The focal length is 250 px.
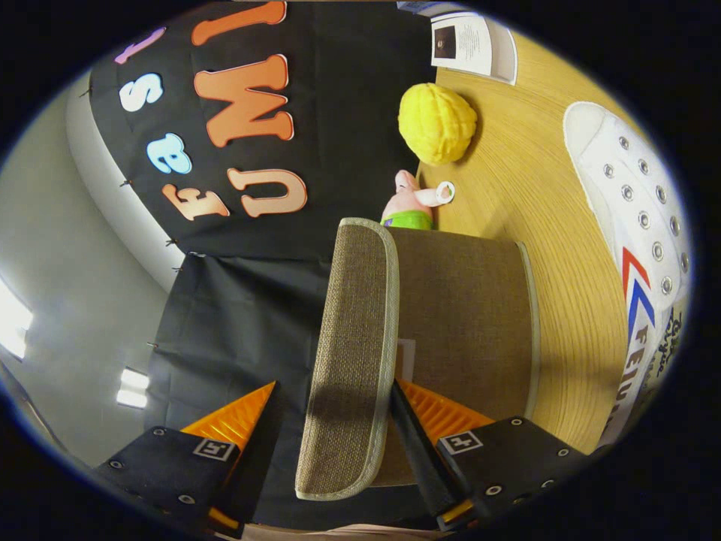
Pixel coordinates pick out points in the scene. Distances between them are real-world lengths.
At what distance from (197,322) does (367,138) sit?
1.156m

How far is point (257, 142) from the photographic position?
0.660m

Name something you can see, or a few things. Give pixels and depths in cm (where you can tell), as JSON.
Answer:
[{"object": "wooden table", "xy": [553, 249]}, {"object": "yellow plush toy", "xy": [437, 122], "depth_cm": 27.5}, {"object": "white canvas shoe", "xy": [635, 225]}, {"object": "brown fabric storage box", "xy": [463, 315], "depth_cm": 17.6}]

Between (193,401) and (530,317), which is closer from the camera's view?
(530,317)

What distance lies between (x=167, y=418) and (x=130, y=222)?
1.565m

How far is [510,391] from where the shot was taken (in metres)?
0.150

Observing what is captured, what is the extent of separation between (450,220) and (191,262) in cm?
136.3

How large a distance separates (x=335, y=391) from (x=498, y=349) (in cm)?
13.3

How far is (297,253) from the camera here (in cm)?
120.8

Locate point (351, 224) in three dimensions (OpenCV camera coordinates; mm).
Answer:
(-6, -37, 170)

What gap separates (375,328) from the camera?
13.8cm

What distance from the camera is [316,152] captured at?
0.707 m

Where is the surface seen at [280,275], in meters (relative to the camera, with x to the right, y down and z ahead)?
(-0.380, 0.025, 1.129)

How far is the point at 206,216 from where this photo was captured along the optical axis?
1.001 m

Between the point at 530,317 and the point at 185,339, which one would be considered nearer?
the point at 530,317

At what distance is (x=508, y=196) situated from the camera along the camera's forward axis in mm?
242

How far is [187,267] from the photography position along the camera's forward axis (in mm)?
1166

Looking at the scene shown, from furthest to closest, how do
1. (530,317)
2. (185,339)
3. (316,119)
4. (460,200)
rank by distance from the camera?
(185,339)
(316,119)
(460,200)
(530,317)
